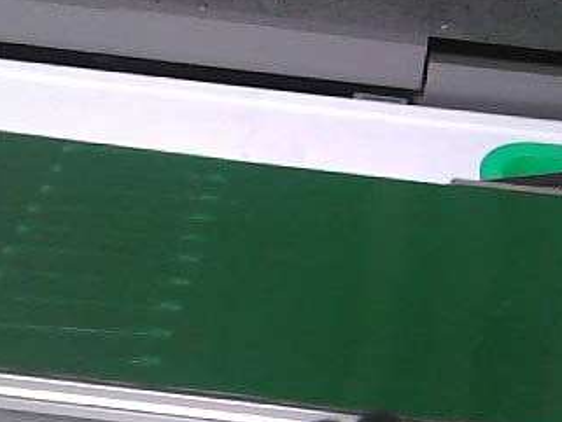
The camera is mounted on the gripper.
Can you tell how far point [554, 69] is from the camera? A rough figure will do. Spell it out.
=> fifty-eight centimetres
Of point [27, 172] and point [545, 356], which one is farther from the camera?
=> point [27, 172]
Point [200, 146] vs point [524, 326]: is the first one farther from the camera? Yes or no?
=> yes
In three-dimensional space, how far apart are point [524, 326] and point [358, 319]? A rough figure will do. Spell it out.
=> seven centimetres
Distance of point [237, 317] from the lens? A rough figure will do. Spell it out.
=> thirty-five centimetres
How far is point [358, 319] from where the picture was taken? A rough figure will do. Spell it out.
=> thirty-five centimetres
